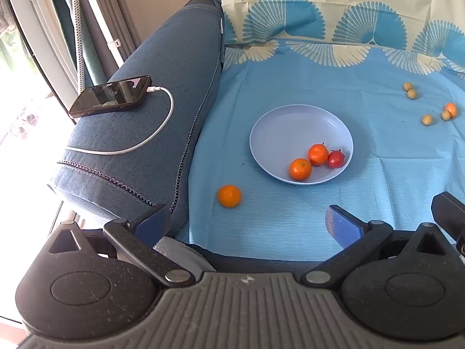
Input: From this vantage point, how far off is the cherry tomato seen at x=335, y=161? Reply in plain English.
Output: It's about 40.0 cm away.
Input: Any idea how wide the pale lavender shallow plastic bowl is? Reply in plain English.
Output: That'd be about 19.6 cm.
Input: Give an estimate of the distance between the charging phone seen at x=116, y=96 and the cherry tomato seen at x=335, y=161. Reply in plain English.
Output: Around 39.0 cm, point to point.
